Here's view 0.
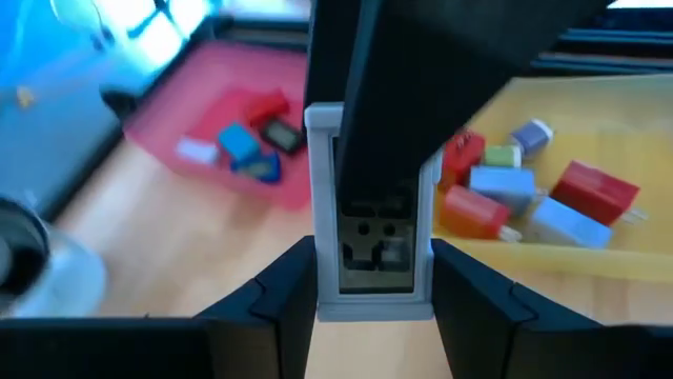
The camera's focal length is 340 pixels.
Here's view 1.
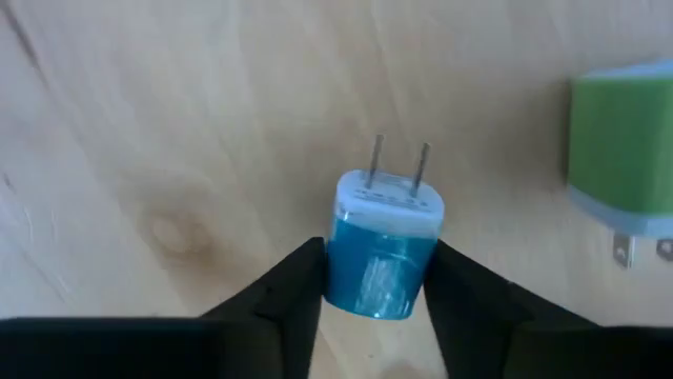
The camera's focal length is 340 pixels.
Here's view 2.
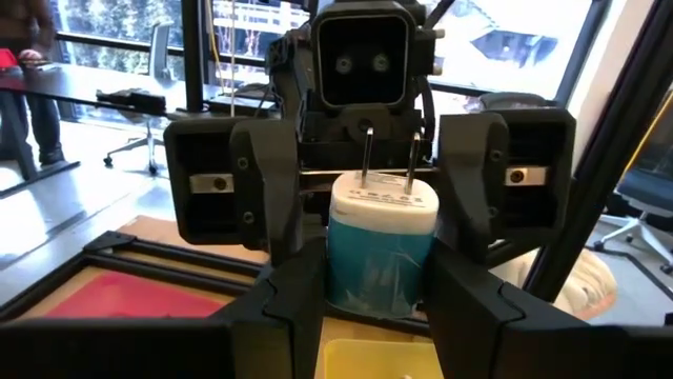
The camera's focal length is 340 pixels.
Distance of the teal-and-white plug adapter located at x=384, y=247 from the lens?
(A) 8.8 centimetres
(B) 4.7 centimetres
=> A
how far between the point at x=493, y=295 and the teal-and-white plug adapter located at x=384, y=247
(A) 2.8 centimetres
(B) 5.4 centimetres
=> A
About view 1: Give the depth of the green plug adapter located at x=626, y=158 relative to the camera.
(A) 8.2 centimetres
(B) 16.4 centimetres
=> A
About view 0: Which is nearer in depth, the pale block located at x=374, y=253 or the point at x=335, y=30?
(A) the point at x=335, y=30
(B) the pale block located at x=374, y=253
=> B
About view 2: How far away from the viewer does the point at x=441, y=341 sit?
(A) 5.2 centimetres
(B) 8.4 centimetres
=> B
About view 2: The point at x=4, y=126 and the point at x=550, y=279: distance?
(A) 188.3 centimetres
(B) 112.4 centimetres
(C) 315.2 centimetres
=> C
